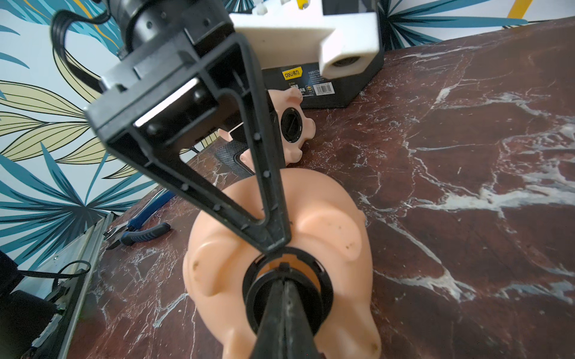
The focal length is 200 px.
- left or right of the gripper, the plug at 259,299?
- Left
